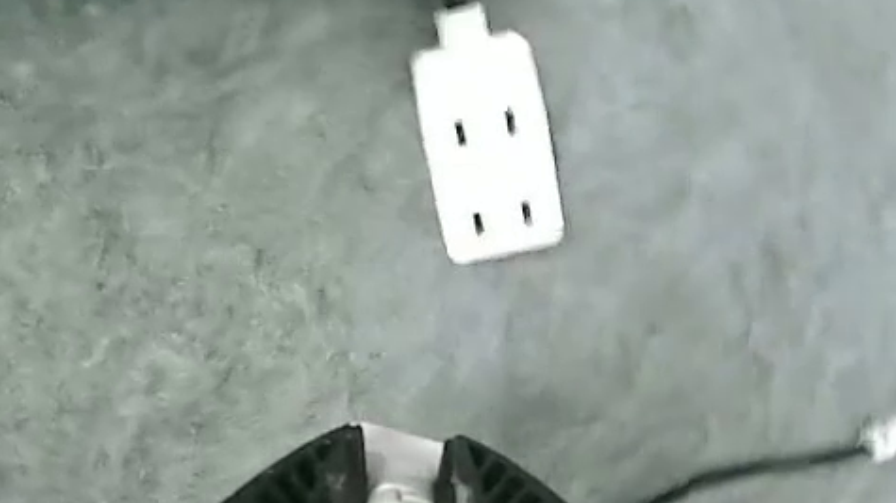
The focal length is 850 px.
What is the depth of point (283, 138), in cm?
20.7
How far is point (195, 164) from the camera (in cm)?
20.4
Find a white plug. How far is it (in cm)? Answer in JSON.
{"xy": [481, 113], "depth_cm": 19.7}
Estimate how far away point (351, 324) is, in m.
0.226
